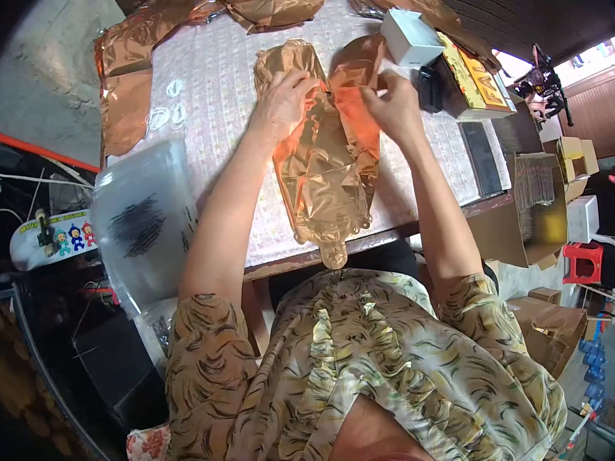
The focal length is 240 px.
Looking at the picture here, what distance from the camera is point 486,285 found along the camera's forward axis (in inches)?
9.84

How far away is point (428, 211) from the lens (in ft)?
0.957

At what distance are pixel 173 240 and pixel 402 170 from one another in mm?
406

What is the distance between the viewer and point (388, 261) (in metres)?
0.498

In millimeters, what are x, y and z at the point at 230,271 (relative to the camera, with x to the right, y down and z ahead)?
(-92, 49, 269)

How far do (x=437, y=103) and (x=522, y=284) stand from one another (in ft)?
5.377

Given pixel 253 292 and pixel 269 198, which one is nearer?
pixel 269 198

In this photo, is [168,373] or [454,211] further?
[454,211]

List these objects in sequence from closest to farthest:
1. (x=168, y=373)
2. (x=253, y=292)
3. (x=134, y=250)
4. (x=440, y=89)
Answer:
1. (x=168, y=373)
2. (x=134, y=250)
3. (x=440, y=89)
4. (x=253, y=292)

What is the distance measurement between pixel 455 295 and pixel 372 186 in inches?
8.34

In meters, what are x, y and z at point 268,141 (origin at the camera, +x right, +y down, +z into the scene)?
(-0.059, -0.131, 0.331)

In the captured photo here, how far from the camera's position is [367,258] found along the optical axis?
0.512 m

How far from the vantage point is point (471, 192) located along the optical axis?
38.8cm

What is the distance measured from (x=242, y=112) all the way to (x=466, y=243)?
1.374 ft

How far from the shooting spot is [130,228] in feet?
1.088

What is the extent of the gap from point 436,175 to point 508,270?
1521mm

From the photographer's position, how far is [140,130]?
35.2 cm

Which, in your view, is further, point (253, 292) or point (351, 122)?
point (253, 292)

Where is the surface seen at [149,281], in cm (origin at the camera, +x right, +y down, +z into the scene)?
(-27.7, 8.9, 33.9)

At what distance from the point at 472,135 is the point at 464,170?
88 millimetres

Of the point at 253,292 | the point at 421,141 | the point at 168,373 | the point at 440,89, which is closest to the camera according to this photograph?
the point at 168,373

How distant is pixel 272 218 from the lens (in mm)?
375

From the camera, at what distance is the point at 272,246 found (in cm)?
37.2
